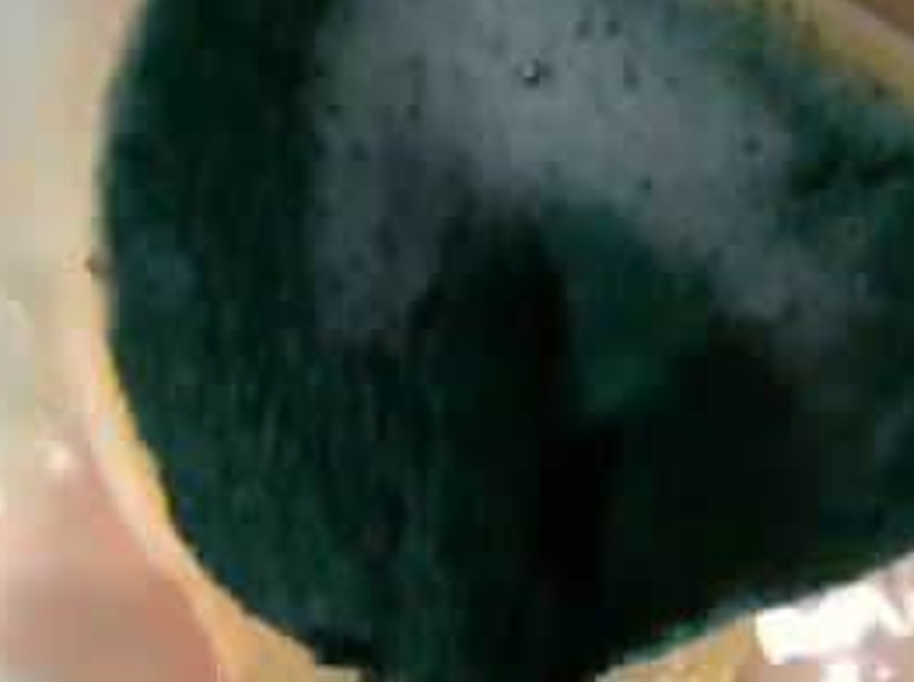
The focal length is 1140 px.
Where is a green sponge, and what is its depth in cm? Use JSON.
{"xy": [604, 337], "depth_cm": 8.1}
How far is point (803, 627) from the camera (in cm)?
11.3
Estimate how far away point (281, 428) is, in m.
0.083
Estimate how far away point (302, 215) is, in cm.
8.2
